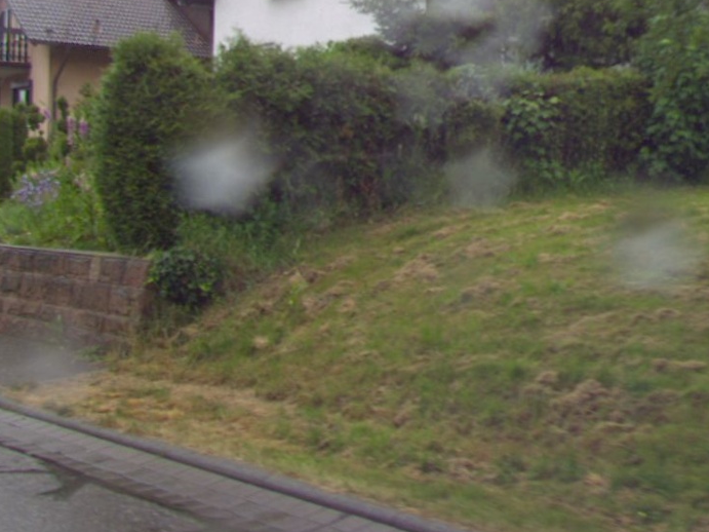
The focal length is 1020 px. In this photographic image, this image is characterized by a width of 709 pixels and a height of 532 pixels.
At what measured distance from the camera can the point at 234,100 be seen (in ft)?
32.4

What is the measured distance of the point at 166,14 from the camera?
35.6m

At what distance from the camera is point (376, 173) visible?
10.8m

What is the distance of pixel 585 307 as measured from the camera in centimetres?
738

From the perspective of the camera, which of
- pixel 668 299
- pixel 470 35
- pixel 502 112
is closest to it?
pixel 668 299

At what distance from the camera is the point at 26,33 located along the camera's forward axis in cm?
3069

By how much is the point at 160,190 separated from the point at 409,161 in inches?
114

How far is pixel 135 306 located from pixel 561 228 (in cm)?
386

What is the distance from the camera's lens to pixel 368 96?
10653 mm

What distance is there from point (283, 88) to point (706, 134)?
6.22 meters

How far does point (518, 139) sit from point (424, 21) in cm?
263

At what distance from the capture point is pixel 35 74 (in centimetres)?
3241

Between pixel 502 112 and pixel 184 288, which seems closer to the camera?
pixel 184 288

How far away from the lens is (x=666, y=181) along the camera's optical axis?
13279mm

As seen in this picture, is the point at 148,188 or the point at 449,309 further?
the point at 148,188

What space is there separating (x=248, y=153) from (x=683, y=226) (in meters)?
4.17

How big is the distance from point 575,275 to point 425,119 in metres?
3.53

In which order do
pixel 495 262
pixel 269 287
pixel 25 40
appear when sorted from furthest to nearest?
pixel 25 40, pixel 269 287, pixel 495 262

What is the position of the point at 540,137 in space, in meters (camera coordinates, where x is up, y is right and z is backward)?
(1.55, 2.32, -12.55)

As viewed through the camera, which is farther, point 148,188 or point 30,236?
point 30,236

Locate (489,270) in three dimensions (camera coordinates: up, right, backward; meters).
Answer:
(-0.04, 1.15, -8.61)

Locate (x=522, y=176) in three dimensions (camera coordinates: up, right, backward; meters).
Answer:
(1.05, 2.05, -12.23)

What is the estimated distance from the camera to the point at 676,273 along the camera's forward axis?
7355 mm
